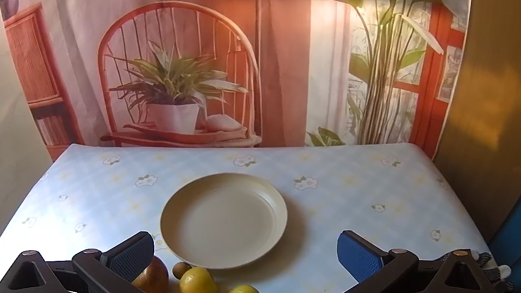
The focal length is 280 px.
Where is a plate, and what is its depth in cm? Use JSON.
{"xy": [221, 220], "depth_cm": 44.3}
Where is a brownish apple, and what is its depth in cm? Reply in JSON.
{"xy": [152, 280], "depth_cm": 31.2}
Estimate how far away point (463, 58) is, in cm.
48.8
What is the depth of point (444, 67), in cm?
52.2
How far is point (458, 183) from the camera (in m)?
0.64
